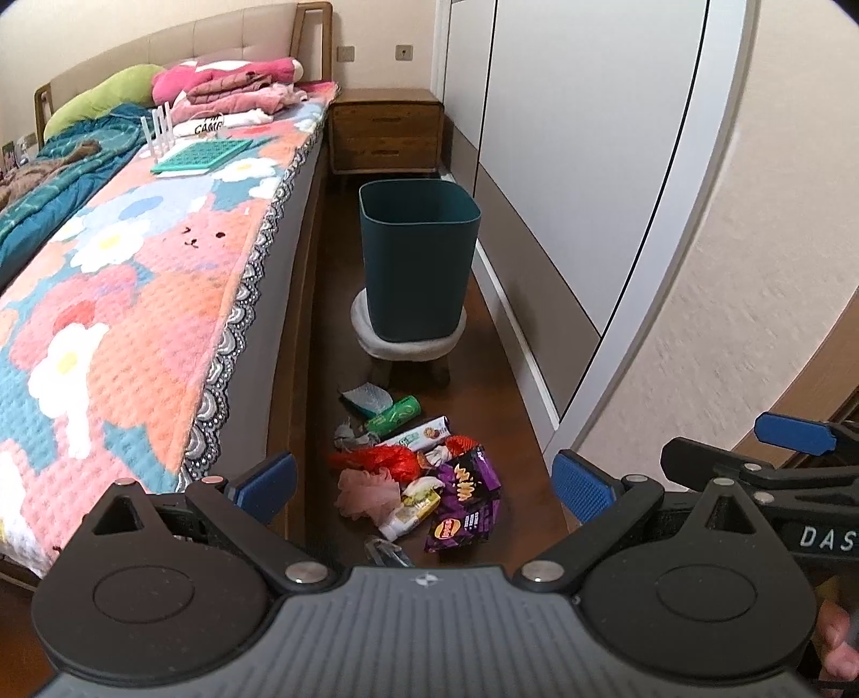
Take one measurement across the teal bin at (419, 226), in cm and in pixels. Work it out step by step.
Actual span ≈ 22.1 cm
Edges: (364, 262), (472, 256)
Span in pixels = √((472 - 364)² + (262 - 256)²) = 108 px
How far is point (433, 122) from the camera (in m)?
1.640
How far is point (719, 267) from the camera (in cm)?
39.7
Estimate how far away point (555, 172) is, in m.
0.739
